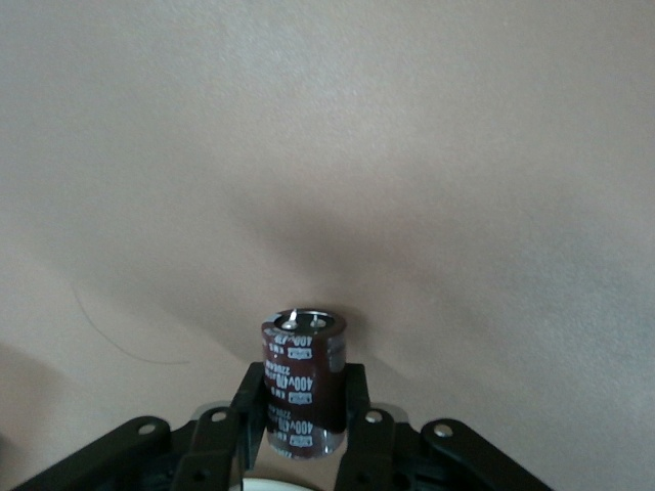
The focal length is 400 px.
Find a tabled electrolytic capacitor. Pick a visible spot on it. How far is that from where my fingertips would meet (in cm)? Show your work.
Where the fingertips would meet: at (305, 399), depth ≈ 16.4 cm
Tabled electrolytic capacitor: at (303, 342), depth ≈ 12.7 cm
Forward = object depth − fingertip depth = 12.7 − 16.4 = -3.7 cm
Right of the fingertips ≈ 0.2 cm
Down from the fingertips ≈ -3.3 cm
Distance = √(forward² + right² + down²) = √((-3.7)² + 0.2² + (-3.3)²) = 5.0 cm
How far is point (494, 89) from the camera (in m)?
0.14
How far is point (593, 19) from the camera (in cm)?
13.3
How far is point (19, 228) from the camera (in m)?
0.18
